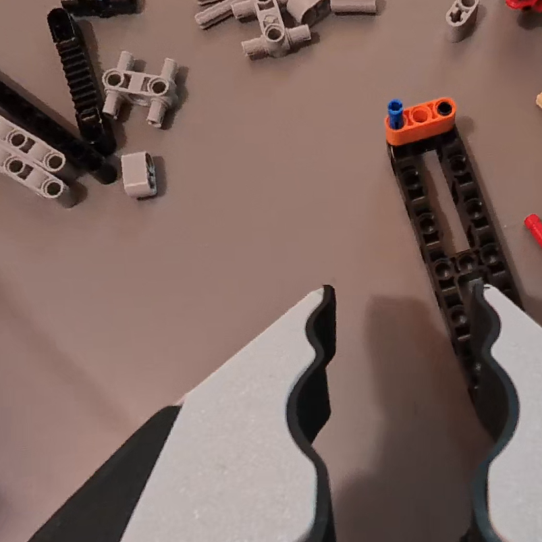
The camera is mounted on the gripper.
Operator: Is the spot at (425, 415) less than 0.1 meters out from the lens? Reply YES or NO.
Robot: NO
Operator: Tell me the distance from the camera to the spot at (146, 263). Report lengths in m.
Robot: 0.200 meters
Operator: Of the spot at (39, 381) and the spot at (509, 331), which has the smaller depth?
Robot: the spot at (509, 331)
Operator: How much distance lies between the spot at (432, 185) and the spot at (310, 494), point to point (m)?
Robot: 0.135 meters
